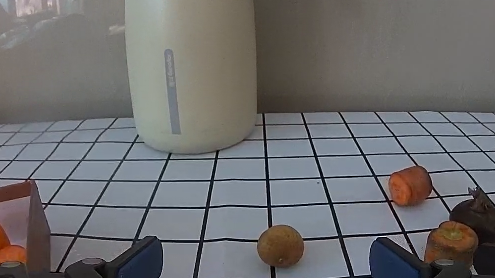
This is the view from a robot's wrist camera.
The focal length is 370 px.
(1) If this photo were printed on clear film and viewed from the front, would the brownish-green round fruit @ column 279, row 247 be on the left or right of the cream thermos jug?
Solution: right
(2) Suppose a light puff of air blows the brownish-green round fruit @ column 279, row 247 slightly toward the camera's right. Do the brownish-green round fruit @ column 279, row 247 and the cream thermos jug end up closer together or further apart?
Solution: further apart
